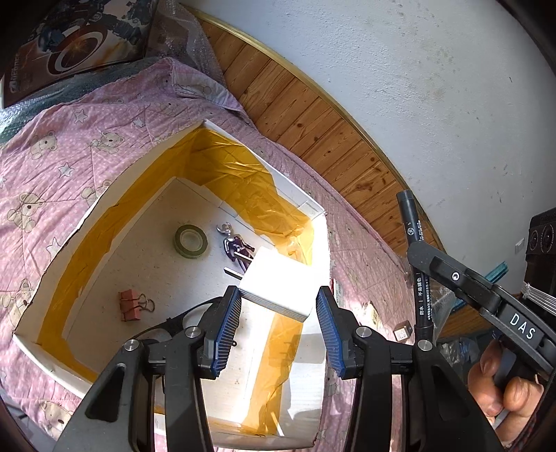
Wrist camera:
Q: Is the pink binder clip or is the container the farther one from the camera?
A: the pink binder clip
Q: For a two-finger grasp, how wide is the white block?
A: 1.6 inches
